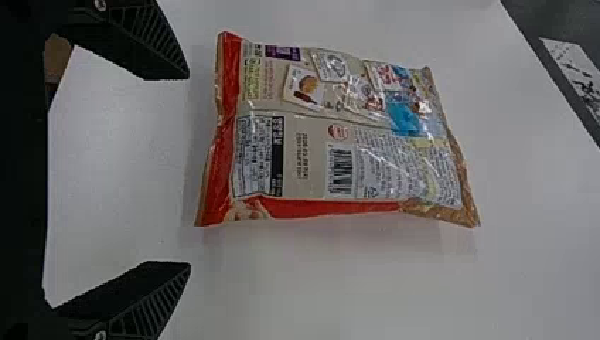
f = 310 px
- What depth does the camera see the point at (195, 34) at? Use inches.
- 12.2 in
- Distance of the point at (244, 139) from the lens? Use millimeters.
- 214 mm
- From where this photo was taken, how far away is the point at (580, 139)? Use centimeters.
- 39.5 cm
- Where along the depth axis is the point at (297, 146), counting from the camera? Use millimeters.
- 216 mm
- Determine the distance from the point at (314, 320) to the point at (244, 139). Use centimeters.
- 13.2 cm
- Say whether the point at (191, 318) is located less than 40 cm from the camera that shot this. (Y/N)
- Y
